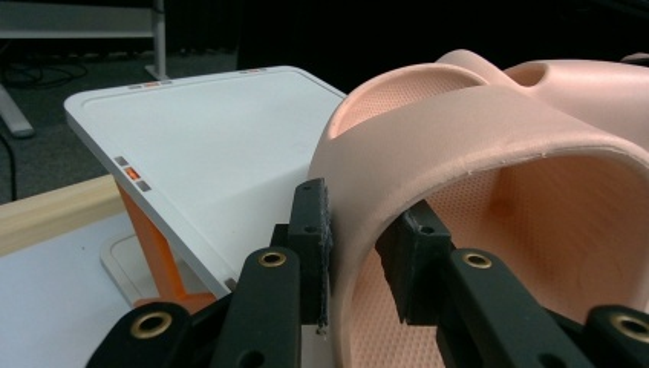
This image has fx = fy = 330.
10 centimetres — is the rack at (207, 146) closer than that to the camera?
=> no
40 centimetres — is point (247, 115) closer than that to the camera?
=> yes
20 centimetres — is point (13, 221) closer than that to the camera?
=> no
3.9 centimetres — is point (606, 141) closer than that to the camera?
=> no
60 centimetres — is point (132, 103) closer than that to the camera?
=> yes
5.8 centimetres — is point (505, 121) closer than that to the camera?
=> no
